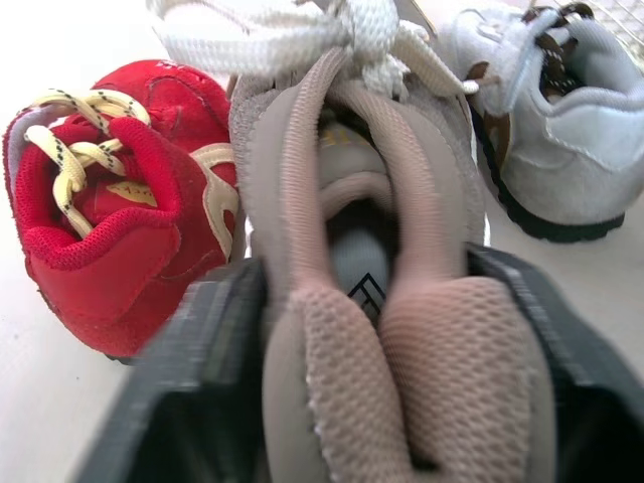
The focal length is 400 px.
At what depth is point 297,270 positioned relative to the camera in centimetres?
6.8

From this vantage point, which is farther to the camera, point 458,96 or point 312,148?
point 458,96

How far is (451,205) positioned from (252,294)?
0.042 meters

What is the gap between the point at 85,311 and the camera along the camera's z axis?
0.114 m

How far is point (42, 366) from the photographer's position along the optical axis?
0.130 meters

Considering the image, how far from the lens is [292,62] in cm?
9.8

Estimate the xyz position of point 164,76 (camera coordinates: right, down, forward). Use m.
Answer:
(-0.062, -0.063, 0.154)

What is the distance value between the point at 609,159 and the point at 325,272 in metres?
0.148

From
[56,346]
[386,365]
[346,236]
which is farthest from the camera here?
[56,346]

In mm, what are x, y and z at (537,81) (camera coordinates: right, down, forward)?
(92, -68, 168)

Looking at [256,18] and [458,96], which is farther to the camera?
[458,96]

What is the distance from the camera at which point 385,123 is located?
0.087m

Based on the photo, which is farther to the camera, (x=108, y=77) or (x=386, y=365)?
(x=108, y=77)

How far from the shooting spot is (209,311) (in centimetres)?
6.5

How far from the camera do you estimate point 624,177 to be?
0.160m

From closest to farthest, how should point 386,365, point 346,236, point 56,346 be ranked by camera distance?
1. point 386,365
2. point 346,236
3. point 56,346

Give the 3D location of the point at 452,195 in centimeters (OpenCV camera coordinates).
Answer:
(2.6, -0.9, 7.9)

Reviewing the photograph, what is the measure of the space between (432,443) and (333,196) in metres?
0.050

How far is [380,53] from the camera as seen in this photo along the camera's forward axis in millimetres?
100

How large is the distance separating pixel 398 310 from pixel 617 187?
15.0cm

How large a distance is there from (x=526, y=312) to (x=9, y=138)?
13.9cm

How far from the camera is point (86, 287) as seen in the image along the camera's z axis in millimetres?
108

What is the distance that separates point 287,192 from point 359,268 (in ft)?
0.073
